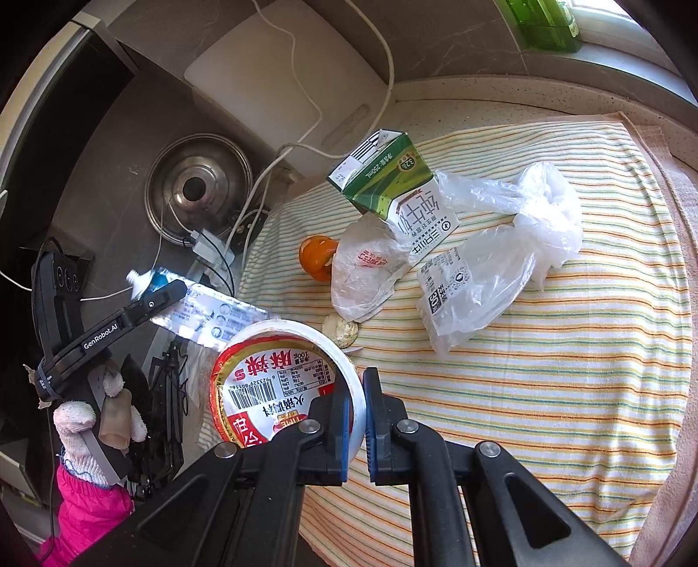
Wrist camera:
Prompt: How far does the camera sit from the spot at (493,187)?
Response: approximately 144 millimetres

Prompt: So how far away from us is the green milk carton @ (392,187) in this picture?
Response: approximately 186 millimetres

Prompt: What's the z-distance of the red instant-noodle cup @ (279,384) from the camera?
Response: approximately 130 millimetres

